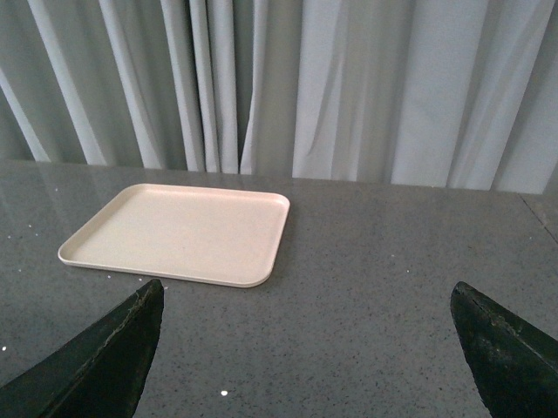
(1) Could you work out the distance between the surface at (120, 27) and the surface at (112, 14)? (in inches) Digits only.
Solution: 0.9
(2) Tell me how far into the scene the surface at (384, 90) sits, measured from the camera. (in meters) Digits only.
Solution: 0.593
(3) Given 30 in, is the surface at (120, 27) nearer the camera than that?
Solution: yes
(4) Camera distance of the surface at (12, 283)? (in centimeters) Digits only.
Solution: 44.7
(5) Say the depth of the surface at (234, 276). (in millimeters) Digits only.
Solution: 457
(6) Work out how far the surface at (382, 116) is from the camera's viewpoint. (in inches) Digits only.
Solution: 24.5
